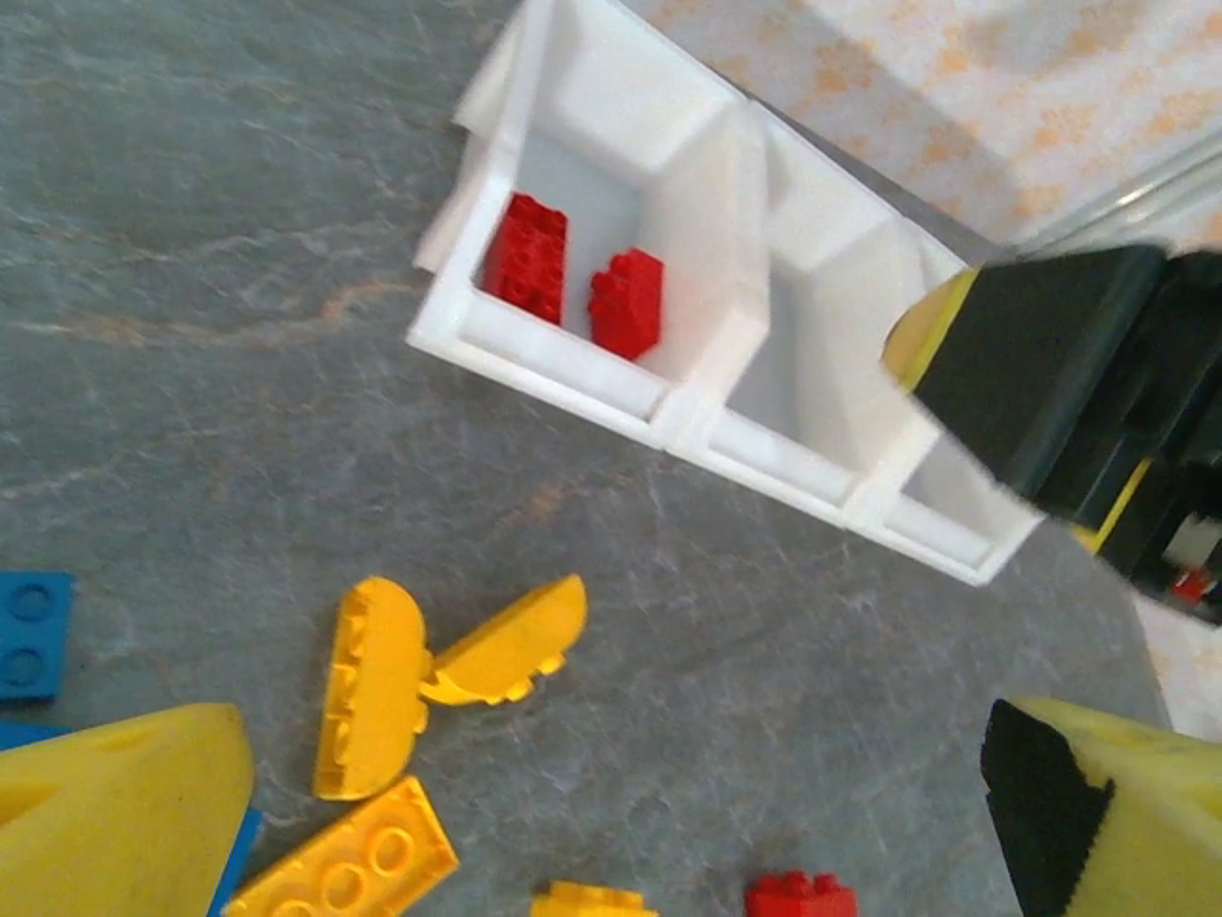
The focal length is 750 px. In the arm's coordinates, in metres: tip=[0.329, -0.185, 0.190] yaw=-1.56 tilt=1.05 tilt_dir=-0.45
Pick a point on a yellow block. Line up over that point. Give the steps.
Yellow block: pixel (489, 667)
Where the gripper would land: (256, 783)
Gap right in the picture ≈ 0.058 m
Gap up in the picture ≈ 0.035 m
Picture right, in the arm's axes = (cos(yaw), sin(yaw)) = (cos(-1.56), sin(-1.56)) = (0.011, -1.000)
Picture up, in the arm's axes = (-sin(yaw), cos(yaw)) = (1.000, 0.011)
Move = gap right × picture right + gap up × picture up = 0.058 × (0.011, -1.000) + 0.035 × (1.000, 0.011) = (0.036, -0.058) m
Goal = tip + move = (0.329, -0.185) + (0.036, -0.058) = (0.365, -0.243) m
Distance to move = √(0.036² + (-0.058)²) = 0.068 m
Lined up already (within 0.02 m)? 0.068 ≥ 0.02, so no
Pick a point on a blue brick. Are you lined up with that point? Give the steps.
Blue brick: pixel (35, 600)
Where the gripper would land: (256, 783)
Gap right in the picture ≈ -0.066 m
Gap up in the picture ≈ 0.042 m
Picture right, in the arm's axes = (cos(yaw), sin(yaw)) = (cos(-1.56), sin(-1.56)) = (0.011, -1.000)
Picture up, in the arm's axes = (-sin(yaw), cos(yaw)) = (1.000, 0.011)
Move = gap right × picture right + gap up × picture up = -0.066 × (0.011, -1.000) + 0.042 × (1.000, 0.011) = (0.041, 0.066) m
Goal = tip + move = (0.329, -0.185) + (0.041, 0.066) = (0.370, -0.119) m
Distance to move = √(0.041² + 0.066²) = 0.078 m
Lined up (within 0.02 m)? 0.078 ≥ 0.02, so no
